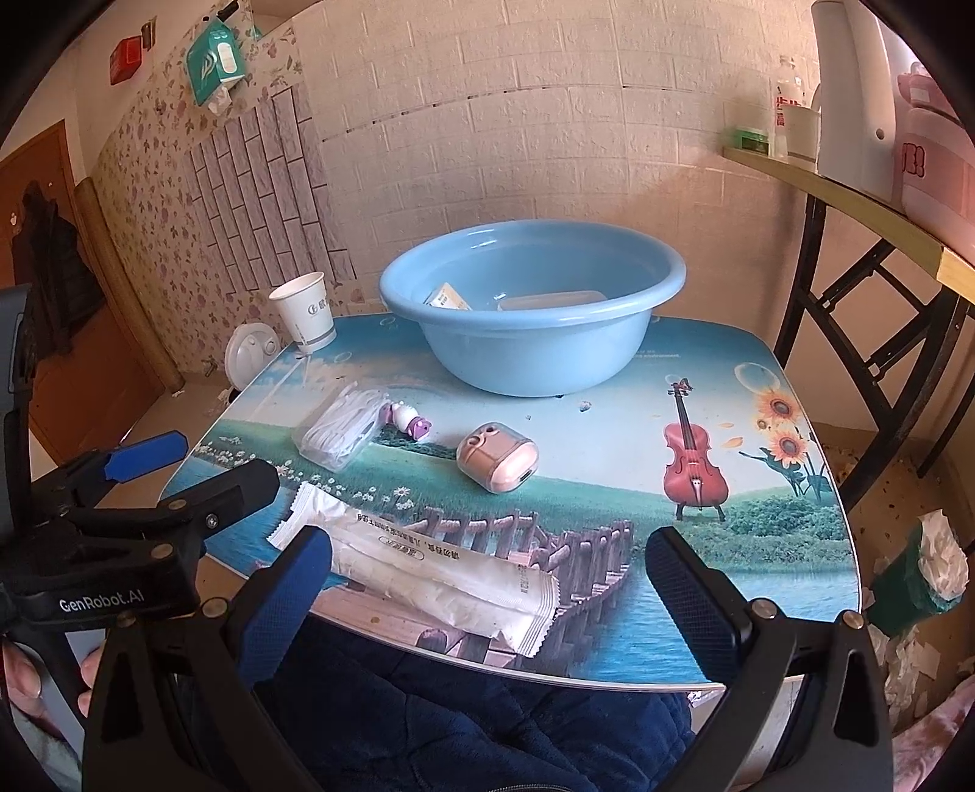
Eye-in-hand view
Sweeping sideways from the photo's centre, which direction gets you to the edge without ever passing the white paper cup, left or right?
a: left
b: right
b: right
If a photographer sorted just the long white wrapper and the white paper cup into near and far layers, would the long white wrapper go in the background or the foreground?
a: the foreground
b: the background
a: the foreground
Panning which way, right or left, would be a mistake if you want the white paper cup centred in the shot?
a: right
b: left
a: right
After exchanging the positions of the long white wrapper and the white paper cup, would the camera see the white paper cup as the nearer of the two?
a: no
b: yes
b: yes
